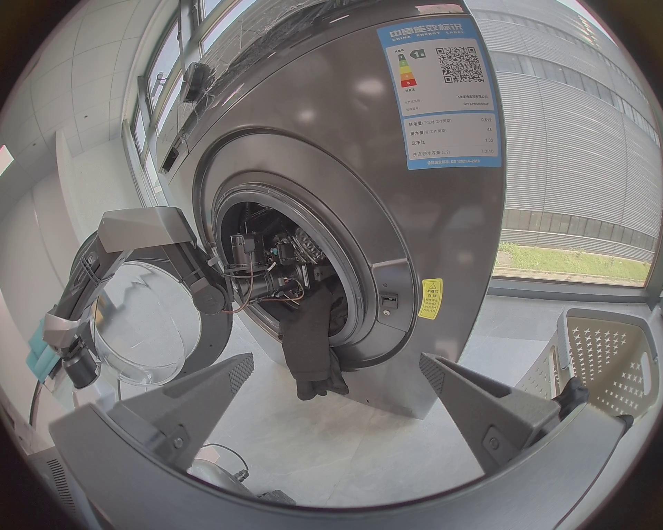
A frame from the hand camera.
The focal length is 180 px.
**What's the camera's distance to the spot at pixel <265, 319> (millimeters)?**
425 mm

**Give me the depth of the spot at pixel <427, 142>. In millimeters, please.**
97 mm

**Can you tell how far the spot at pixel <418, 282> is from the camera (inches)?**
6.3 in

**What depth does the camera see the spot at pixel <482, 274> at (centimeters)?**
12.5 cm

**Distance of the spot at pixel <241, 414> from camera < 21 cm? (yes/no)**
no

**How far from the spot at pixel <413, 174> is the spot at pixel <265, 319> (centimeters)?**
43.6 cm

